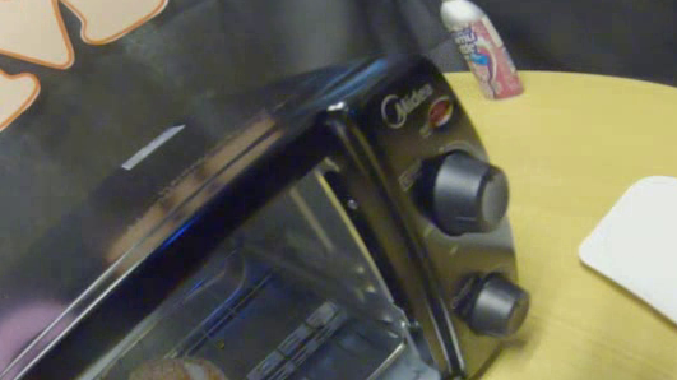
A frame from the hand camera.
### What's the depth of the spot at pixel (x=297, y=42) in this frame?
Looks like 0.693 metres.

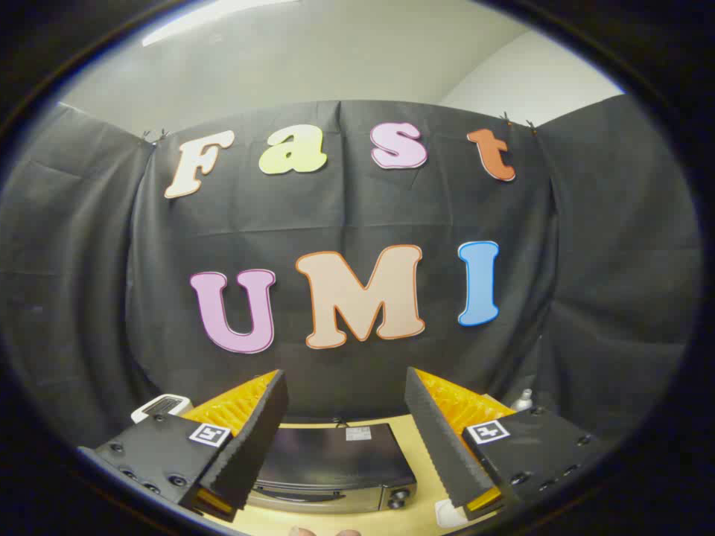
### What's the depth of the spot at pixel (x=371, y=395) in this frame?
Looks like 0.668 metres.

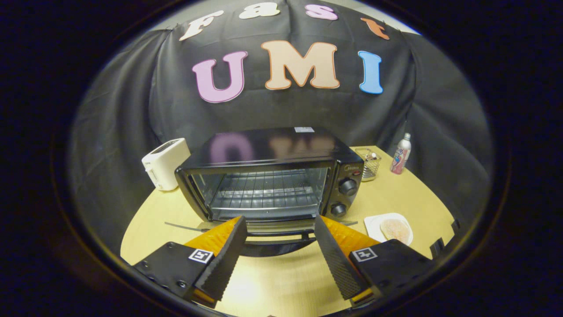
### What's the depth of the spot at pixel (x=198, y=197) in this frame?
Looks like 0.241 metres.

